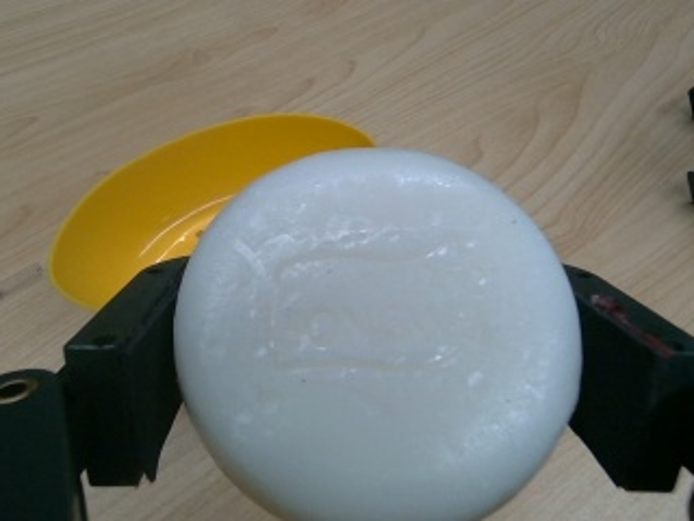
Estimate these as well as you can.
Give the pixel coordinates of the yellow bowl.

x=178, y=207

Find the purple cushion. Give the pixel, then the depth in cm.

no purple cushion in this image

